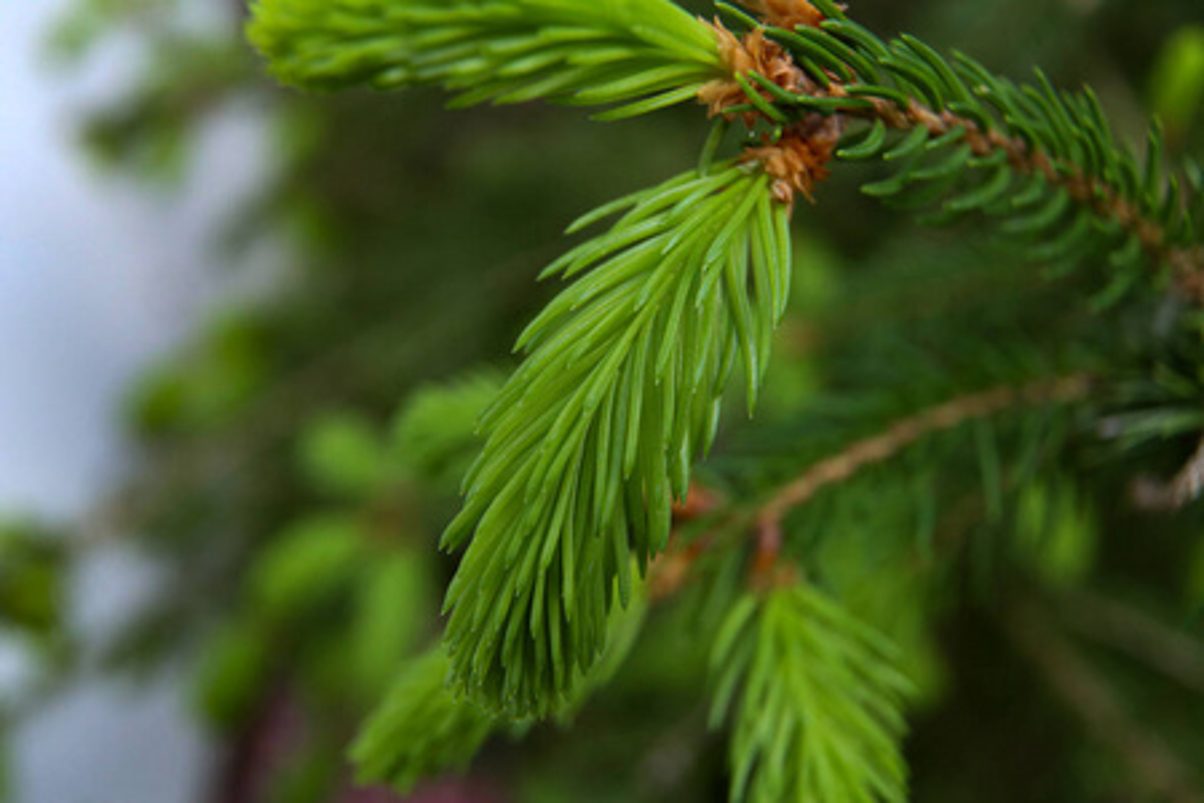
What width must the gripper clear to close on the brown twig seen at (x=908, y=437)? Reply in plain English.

Width-wise, the brown twig seen at (x=908, y=437) comes in at 0.3 cm.

